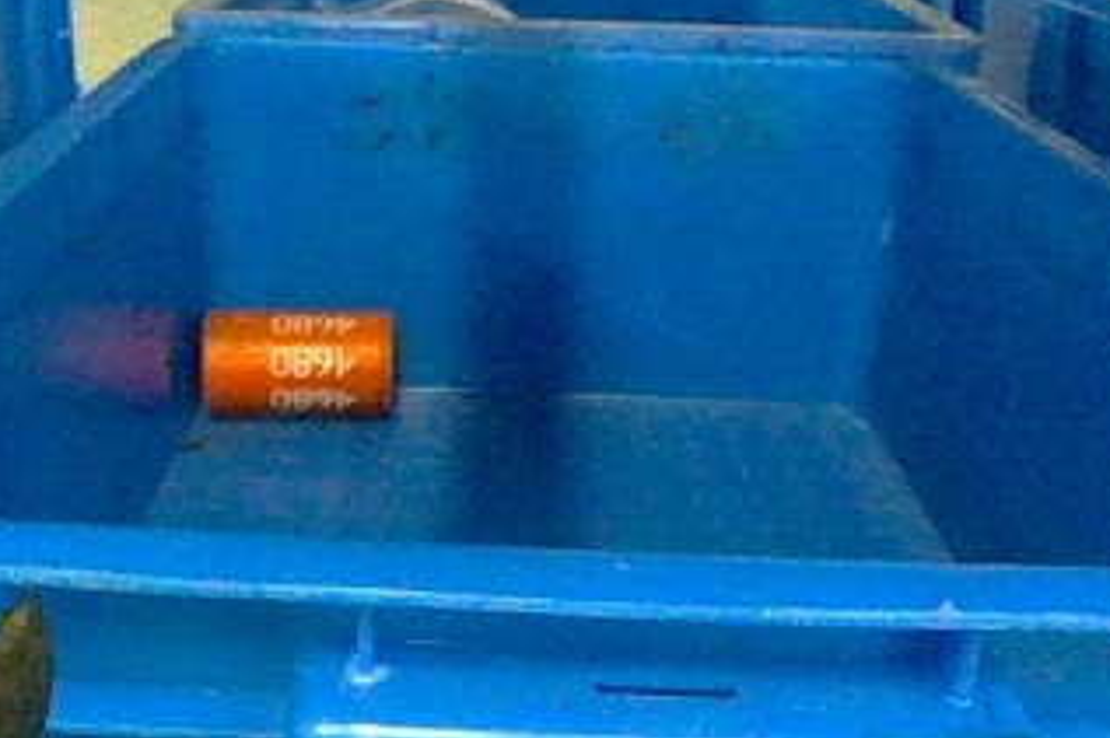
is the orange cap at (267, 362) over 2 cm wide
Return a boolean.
true

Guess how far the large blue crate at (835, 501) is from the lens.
It's 55.5 cm away.

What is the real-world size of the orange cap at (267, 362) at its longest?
Maybe 7.8 cm.

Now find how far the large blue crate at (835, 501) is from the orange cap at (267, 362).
It comes to 23.6 cm.

